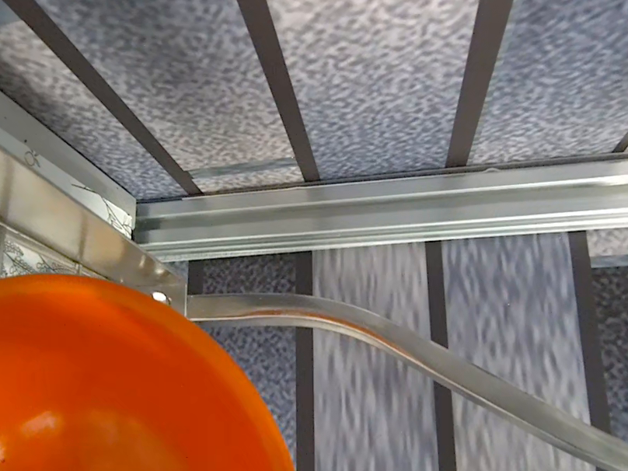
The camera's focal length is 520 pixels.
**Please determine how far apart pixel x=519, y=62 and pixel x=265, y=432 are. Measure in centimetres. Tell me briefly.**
The distance of pixel x=519, y=62 from pixel x=265, y=432 is about 22.1 cm.

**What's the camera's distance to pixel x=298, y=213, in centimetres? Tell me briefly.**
The estimated depth of pixel x=298, y=213 from the camera is 36.5 cm.

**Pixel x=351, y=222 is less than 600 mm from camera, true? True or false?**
true

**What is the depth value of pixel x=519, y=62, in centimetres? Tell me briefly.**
The camera is separated from pixel x=519, y=62 by 25.9 cm.

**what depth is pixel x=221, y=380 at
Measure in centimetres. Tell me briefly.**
The range from the camera to pixel x=221, y=380 is 9.8 cm.

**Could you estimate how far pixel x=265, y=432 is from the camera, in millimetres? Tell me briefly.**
Looking through the camera, pixel x=265, y=432 is about 95 mm away.

